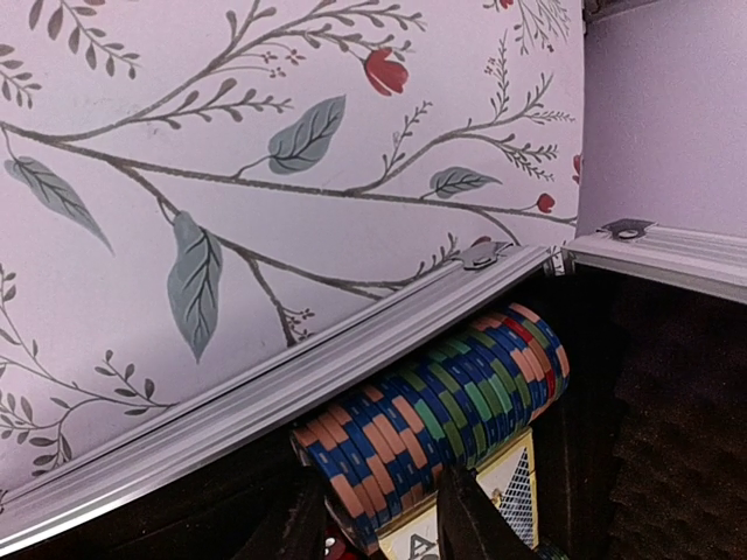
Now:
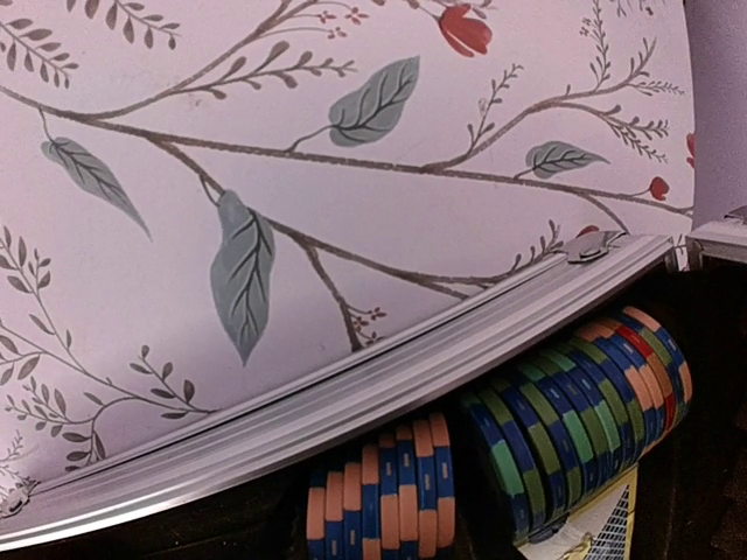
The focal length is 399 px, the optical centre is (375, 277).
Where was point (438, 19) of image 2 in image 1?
[363, 61]
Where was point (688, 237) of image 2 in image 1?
[563, 248]
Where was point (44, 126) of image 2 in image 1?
[8, 144]
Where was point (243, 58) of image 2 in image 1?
[196, 92]
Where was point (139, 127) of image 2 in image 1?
[101, 151]
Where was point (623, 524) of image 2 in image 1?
[527, 482]
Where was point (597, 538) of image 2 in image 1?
[505, 494]
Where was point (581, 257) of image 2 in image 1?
[475, 264]
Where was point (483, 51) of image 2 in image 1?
[400, 91]
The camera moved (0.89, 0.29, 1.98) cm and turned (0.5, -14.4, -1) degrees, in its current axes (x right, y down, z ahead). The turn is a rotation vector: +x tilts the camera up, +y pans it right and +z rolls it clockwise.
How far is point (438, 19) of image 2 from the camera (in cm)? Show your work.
Match in image 1: (363, 61)
Lens distortion: too large to triangulate
Depth ≈ 9.2 cm
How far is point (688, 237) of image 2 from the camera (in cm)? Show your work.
Match in image 1: (563, 248)
Lens distortion: too large to triangulate
Depth ≈ 7.3 cm
